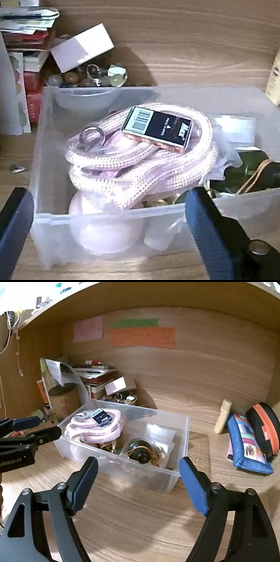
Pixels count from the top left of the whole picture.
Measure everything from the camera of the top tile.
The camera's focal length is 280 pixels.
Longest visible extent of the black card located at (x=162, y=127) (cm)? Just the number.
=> 5.0
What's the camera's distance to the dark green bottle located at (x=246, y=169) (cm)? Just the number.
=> 20.5
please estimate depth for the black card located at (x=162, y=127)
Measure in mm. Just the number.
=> 200
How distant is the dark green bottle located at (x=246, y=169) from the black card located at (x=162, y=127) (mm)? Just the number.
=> 80
